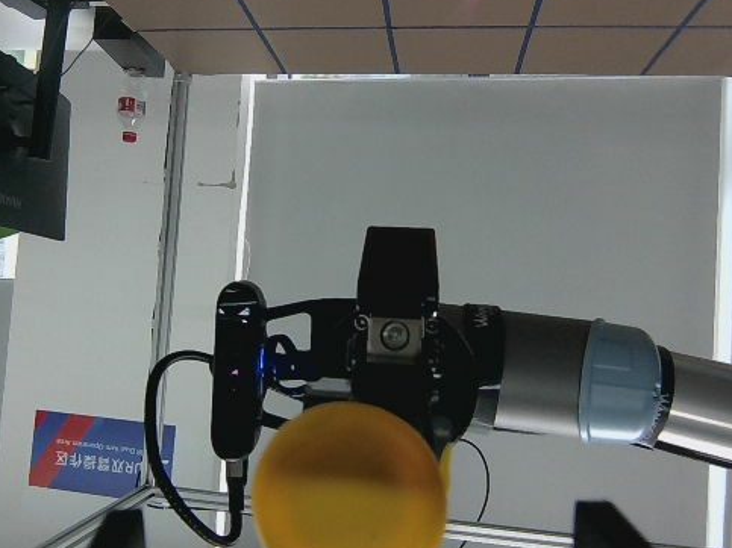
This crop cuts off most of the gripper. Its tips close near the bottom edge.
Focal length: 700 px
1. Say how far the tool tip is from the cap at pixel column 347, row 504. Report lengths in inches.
The gap is 0.4 in.
